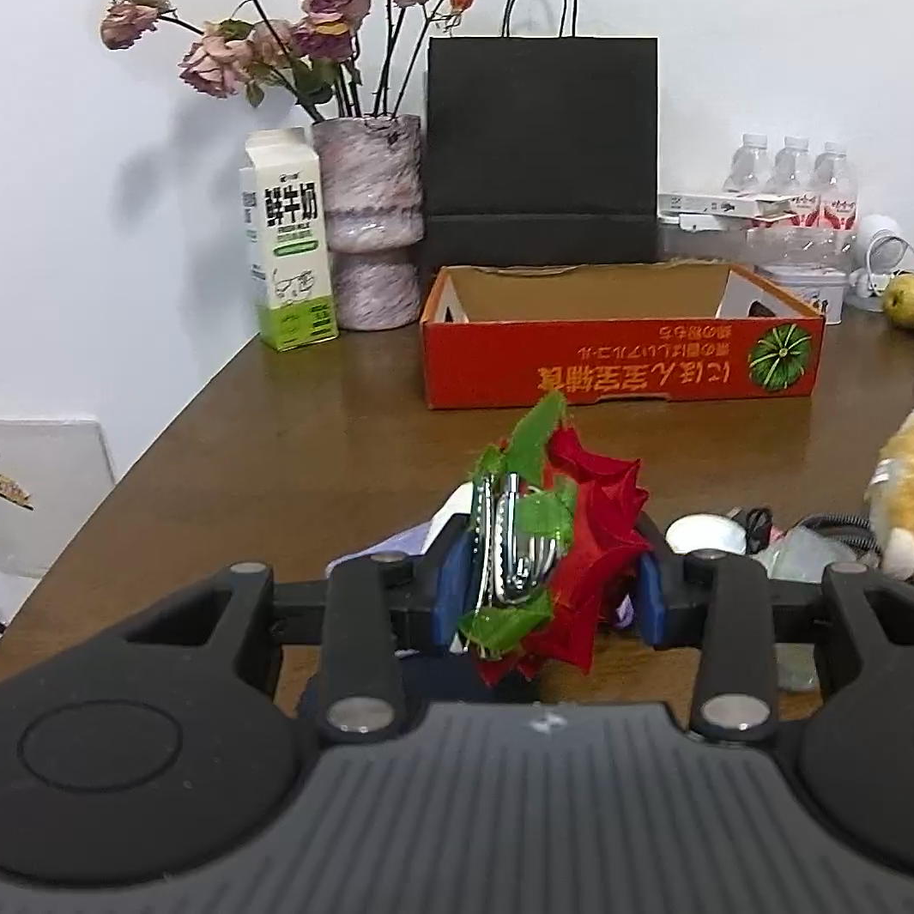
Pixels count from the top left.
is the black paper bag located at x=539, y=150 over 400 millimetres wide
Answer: no
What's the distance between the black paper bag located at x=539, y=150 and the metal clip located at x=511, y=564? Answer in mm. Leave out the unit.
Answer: 607
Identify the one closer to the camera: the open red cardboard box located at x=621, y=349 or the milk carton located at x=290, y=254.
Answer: open red cardboard box
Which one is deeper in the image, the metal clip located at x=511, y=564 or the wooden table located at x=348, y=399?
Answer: wooden table
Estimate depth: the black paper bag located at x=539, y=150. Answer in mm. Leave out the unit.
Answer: 664
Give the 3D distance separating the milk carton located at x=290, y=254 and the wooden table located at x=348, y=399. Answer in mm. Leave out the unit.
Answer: 203
